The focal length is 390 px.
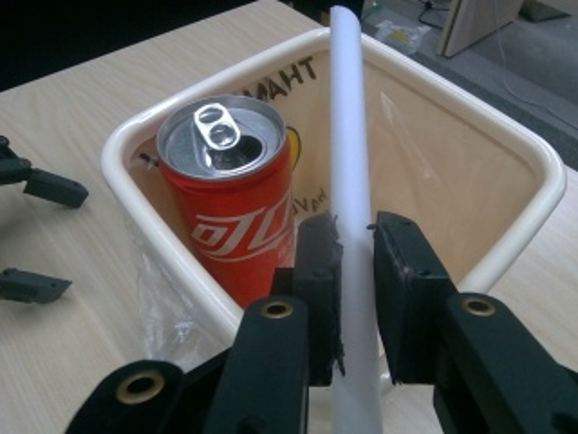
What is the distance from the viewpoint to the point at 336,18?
0.169 metres

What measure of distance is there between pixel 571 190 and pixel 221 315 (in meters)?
0.369

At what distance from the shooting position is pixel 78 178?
1.183 ft

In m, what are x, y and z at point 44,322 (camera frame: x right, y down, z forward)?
(-0.167, 0.073, 0.281)

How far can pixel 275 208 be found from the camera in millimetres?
177

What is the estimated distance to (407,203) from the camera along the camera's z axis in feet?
0.845

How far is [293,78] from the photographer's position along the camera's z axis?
0.232 meters

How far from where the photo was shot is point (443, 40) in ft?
5.127

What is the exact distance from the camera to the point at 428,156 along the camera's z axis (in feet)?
0.733

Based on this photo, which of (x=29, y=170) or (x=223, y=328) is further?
(x=29, y=170)

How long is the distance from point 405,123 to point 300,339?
190 millimetres

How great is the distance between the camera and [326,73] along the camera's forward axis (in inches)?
9.52

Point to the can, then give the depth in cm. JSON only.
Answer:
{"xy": [228, 201], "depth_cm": 16.2}

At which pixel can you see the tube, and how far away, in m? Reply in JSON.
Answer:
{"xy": [347, 127], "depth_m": 0.126}

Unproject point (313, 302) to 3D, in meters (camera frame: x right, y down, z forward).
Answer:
(0.005, 0.016, 0.075)

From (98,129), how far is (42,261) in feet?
0.486

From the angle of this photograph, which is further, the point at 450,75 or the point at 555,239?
the point at 450,75

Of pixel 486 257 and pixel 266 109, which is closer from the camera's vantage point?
pixel 486 257

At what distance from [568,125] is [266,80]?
157.1 centimetres
